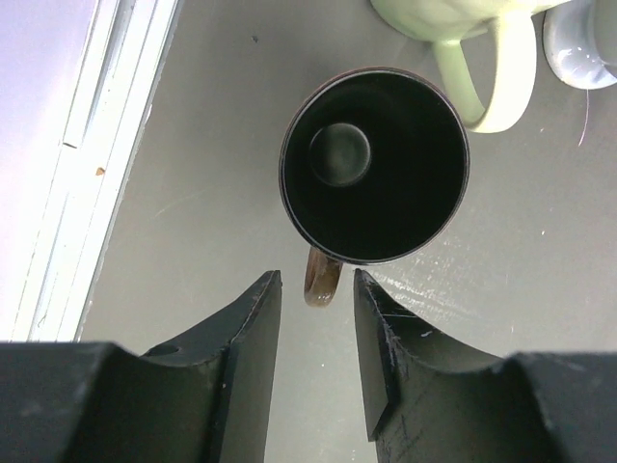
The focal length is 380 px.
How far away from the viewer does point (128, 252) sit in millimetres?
216

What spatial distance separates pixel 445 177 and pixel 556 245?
15.0cm

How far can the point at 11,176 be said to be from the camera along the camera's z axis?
0.209 meters

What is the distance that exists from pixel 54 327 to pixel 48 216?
0.068m

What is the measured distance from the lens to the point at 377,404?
0.297 feet

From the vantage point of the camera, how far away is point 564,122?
8.54 inches

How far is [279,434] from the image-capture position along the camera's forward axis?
26.2cm

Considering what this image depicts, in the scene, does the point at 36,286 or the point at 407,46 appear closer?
the point at 407,46

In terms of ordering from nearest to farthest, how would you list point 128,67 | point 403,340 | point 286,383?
point 403,340 < point 128,67 < point 286,383

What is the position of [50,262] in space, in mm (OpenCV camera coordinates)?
(-153, 18, 217)

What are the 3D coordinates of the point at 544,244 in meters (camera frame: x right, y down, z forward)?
(0.147, 0.008, 0.238)

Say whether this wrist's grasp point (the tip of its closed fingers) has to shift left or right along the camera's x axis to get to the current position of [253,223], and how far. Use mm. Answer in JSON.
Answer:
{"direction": "left", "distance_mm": 36}

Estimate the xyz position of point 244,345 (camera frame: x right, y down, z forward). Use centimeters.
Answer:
(-1.5, 2.5, 8.2)

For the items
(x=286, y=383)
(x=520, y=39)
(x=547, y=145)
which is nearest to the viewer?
(x=520, y=39)

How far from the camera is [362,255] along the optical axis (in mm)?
138

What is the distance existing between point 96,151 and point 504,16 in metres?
0.200

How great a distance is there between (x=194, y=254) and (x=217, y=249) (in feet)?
0.045

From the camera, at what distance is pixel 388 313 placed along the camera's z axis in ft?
0.321

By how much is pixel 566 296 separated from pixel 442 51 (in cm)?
18.4

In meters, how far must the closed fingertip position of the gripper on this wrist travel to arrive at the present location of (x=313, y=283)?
0.005

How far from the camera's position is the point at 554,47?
19.9 cm

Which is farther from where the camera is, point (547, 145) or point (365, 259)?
point (547, 145)

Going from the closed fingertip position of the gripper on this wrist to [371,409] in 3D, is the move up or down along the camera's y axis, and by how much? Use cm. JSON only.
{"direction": "down", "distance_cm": 2.8}

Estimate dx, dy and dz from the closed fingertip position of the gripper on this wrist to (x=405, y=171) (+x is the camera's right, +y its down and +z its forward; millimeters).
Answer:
(40, -46, 19)

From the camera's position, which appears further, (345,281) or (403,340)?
(345,281)

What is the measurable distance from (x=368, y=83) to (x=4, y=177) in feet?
0.682

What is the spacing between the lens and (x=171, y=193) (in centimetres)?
20.8
